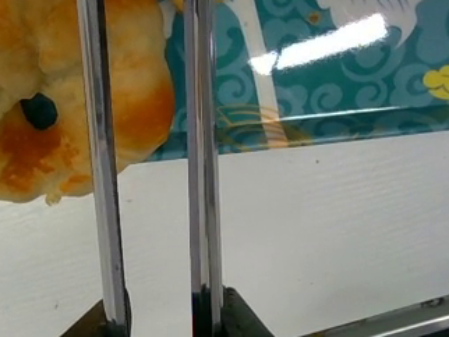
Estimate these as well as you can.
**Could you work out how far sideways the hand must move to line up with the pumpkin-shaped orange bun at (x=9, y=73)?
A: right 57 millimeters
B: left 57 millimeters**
B

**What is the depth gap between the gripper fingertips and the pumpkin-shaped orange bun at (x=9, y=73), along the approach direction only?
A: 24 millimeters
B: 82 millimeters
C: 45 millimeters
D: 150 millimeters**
B

